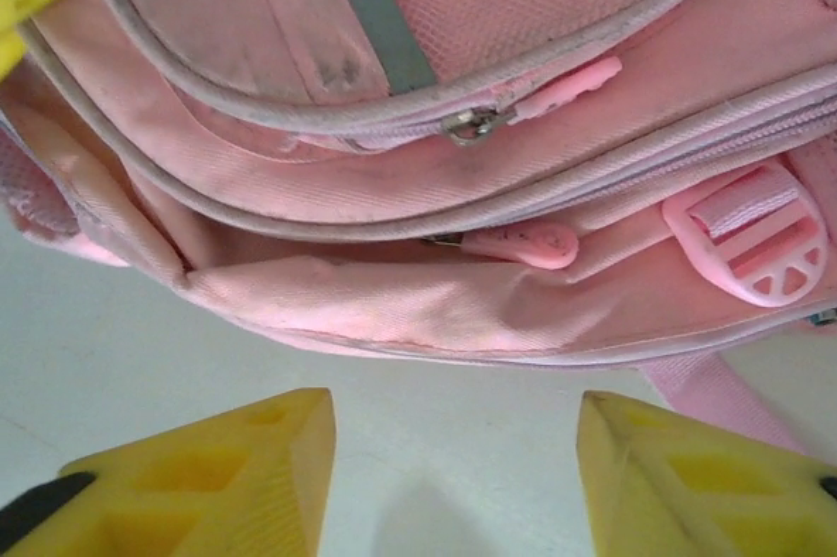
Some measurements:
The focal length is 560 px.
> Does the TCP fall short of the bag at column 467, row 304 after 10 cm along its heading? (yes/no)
No
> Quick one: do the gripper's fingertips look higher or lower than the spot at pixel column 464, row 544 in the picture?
Higher
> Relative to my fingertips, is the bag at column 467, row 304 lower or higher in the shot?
Higher
